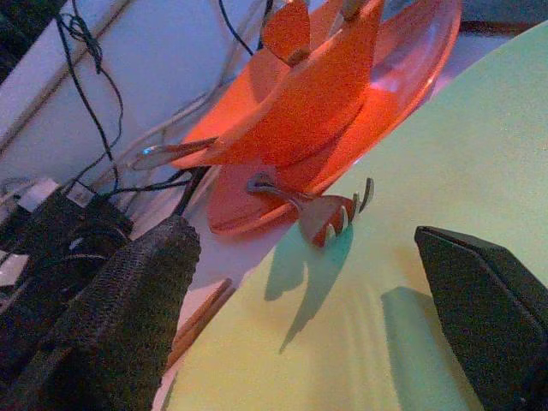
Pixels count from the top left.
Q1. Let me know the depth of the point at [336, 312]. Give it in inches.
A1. 4.9 inches

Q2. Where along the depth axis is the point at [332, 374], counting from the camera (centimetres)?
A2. 10.9 centimetres

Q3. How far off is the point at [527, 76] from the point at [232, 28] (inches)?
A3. 14.4 inches

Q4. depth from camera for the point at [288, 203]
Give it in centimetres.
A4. 18.3 centimetres

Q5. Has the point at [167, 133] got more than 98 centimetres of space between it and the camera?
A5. nope

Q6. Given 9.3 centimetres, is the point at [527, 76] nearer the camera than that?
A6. nope

